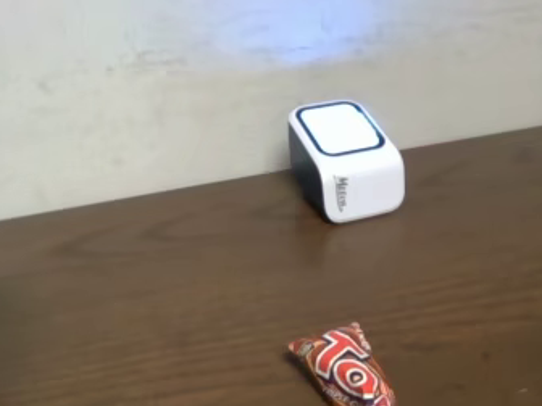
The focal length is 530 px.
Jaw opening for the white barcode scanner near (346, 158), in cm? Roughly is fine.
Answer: About 11 centimetres, judging by the image.
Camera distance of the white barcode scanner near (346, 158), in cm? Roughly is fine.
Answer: 50 centimetres.
